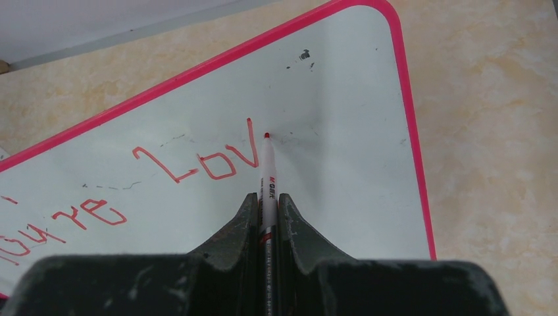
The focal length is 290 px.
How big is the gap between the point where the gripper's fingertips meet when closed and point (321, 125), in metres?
0.066

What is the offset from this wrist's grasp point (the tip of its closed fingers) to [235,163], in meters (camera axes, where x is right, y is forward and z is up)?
(-0.027, 0.054, 0.018)

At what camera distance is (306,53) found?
0.519 feet

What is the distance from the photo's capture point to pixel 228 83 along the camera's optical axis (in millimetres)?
167

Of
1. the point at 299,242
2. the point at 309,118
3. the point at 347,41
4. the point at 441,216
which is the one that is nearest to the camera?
the point at 299,242

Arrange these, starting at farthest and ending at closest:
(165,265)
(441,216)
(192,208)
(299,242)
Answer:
1. (441,216)
2. (192,208)
3. (299,242)
4. (165,265)

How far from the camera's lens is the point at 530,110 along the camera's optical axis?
324mm

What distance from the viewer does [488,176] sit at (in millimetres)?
326

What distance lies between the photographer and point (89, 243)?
0.805 feet

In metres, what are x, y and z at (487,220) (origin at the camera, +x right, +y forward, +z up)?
(0.237, 0.320, -0.068)

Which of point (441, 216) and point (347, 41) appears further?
point (441, 216)

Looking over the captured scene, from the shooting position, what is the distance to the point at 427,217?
0.251m

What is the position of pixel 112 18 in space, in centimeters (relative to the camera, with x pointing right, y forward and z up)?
(-28.7, 48.2, 24.2)

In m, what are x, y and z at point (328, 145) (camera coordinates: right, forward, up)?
(0.034, 0.197, 0.010)

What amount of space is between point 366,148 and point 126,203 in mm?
187

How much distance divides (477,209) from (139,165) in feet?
1.161

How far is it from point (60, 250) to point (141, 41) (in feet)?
1.217

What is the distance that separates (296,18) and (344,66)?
0.038m

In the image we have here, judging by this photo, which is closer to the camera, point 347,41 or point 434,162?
point 347,41

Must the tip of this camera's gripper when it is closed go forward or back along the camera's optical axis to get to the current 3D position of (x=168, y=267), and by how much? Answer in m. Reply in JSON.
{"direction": "back", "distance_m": 0.117}

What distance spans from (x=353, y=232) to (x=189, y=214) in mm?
146

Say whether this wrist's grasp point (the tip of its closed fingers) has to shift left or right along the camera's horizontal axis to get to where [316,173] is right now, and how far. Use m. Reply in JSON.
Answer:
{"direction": "right", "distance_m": 0.032}

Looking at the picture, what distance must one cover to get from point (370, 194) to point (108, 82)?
0.479 meters

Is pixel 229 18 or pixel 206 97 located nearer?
pixel 206 97

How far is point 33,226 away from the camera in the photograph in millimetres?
229

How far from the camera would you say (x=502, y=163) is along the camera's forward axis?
1.062 ft

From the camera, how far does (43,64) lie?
1.760ft
